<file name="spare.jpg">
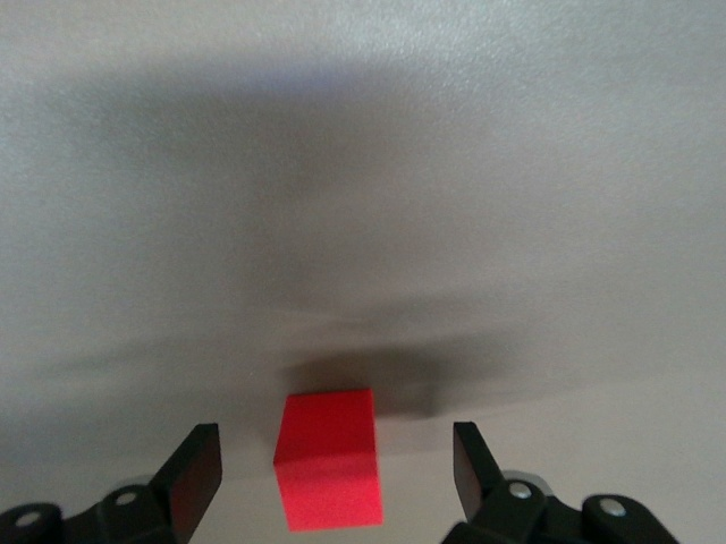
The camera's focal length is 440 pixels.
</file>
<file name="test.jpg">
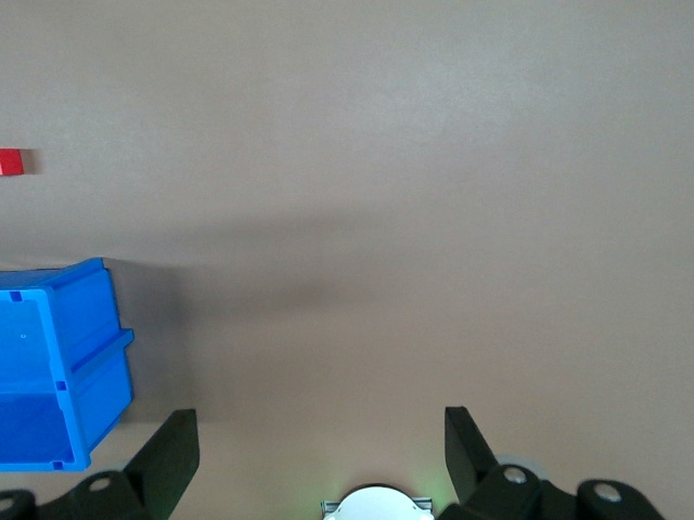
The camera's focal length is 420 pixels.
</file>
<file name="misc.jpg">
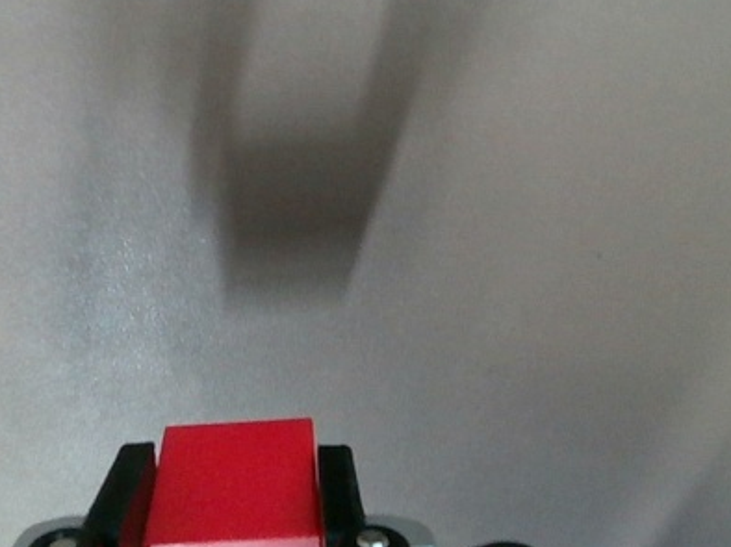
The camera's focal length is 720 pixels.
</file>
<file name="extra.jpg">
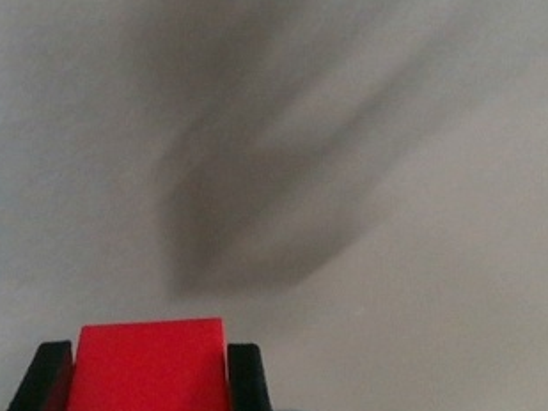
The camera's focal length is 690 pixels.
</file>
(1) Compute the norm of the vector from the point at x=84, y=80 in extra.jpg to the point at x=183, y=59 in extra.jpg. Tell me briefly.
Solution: ~26 millimeters
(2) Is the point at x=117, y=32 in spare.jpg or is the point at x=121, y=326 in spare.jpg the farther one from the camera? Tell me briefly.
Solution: the point at x=121, y=326 in spare.jpg
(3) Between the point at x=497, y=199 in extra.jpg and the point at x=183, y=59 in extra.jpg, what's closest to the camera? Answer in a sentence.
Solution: The point at x=183, y=59 in extra.jpg is closer.
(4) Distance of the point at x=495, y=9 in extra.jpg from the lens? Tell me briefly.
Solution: 176 millimeters or so.
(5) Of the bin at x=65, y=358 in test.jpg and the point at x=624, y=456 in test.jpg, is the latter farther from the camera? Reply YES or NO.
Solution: YES
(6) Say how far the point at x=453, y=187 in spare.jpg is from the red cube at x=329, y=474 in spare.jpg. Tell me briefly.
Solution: Estimated: 107 millimeters.
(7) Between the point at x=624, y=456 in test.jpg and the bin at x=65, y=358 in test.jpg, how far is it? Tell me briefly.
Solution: Around 823 millimeters, point to point.
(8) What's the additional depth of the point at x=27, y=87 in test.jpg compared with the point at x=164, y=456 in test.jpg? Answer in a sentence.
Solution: The point at x=27, y=87 in test.jpg is 440 millimeters farther back.
